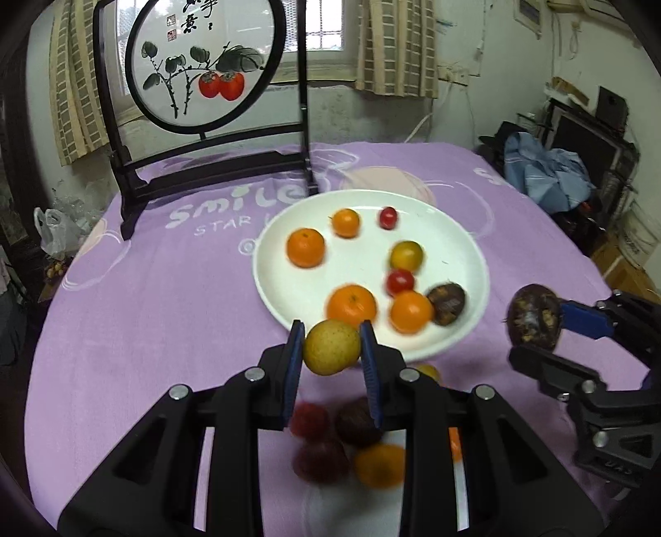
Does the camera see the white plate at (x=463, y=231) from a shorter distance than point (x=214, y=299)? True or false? false
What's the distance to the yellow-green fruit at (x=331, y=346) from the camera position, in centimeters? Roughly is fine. roughly 10 centimeters
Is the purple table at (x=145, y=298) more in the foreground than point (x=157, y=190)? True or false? true
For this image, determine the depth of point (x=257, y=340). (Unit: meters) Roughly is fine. roughly 0.22 meters
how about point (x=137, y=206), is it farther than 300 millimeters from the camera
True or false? true
